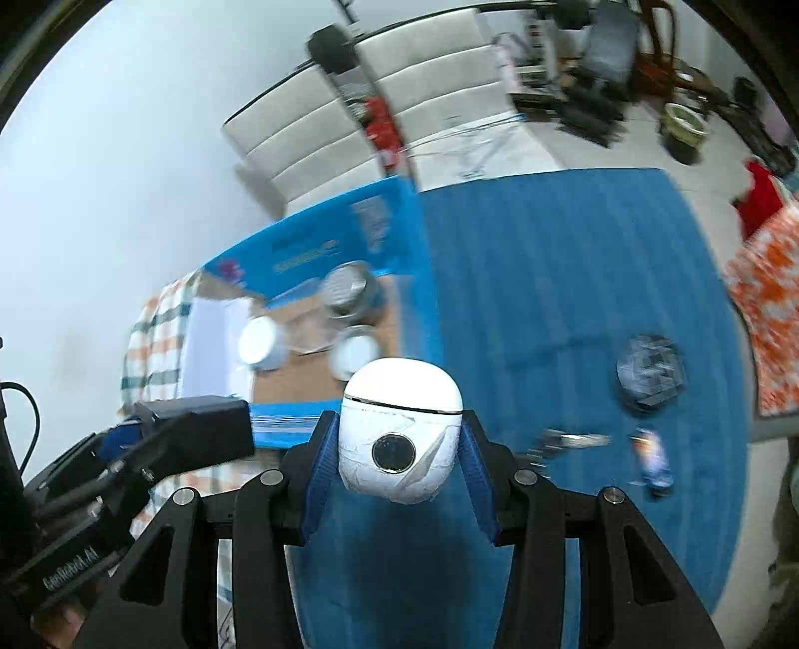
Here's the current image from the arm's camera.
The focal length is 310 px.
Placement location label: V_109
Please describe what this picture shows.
A black robotic gripper holds a small white rounded case above a blue-covered table with an open blue box and several small objects, with white chairs in the background.
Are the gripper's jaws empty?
No, the jaws are holding a white object.
To grasp the white rounded case @ column 400, row 437, what opening width is needed, in metres? Leave out the unit.
0.045
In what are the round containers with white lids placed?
In the open blue box
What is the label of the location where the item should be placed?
V_109
